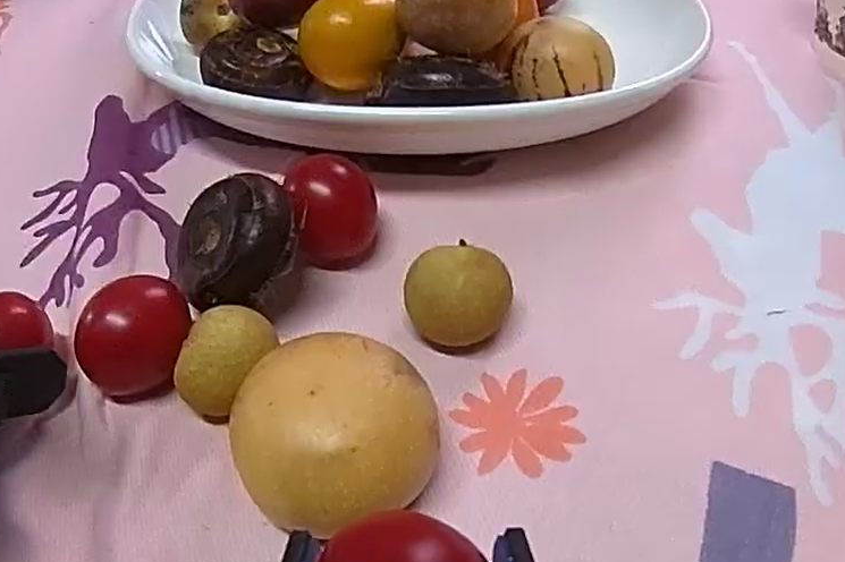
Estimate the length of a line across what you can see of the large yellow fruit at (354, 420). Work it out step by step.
Physical span ≈ 4.4 cm
Opposite edges: (235, 466), (431, 392)
Apparent span = √((431 - 235)² + (466 - 392)²) = 210 px
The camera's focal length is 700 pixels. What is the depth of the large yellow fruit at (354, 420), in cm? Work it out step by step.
Distance = focal length · physical span / apparent span = 700 · 4.4 / 210 = 14.7 cm
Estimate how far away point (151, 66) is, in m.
0.223
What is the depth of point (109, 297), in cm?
16.6
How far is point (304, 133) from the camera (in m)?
0.210
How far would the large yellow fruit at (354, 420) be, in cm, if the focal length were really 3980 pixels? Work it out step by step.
Distance = focal length · physical span / apparent span = 3980 · 4.4 / 210 = 83.4 cm
